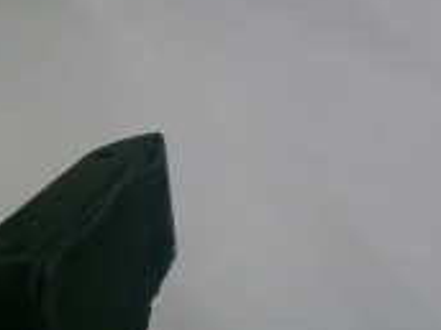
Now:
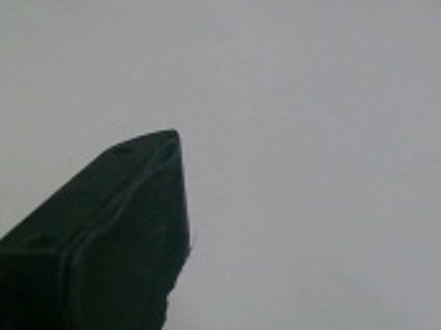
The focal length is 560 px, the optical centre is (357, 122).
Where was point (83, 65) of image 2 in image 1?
[108, 25]
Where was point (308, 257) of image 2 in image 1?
[333, 209]
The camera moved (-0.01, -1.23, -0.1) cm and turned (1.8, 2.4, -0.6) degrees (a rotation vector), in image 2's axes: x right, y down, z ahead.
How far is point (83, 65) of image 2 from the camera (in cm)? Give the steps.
Match in image 1: (108, 25)
Lens distortion: small
With the camera's turn undone = (108, 25) rotated by (-1.8, -2.4, 0.6) degrees = (82, 39)
Parallax in y = 39 − 65 = -26 px
Pixels from centre = 39 − 122 = -83 px
Depth = (focal length × move down − pixels from centre × move ahead) ÷ parallax = (560 × (-1.23) − (-83) × (-0.1)) ÷ (-26) = (-688.8 − 8.3) ÷ (-26) = -697.1 ÷ (-26) = 26.8 cm
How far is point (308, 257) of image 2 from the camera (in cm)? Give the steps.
Match in image 1: (333, 209)
Lens distortion: small
With the camera's turn undone = (333, 209) rotated by (-1.8, -2.4, 0.6) degrees = (308, 227)
Parallax in y = 227 − 257 = -30 px
Pixels from centre = 227 − 122 = 105 px
Depth = (focal length × move down − pixels from centre × move ahead) ÷ parallax = (560 × (-1.23) − 105 × (-0.1)) ÷ (-30) = (-688.8 − (-10.5)) ÷ (-30) = -678.3 ÷ (-30) = 22.6 cm
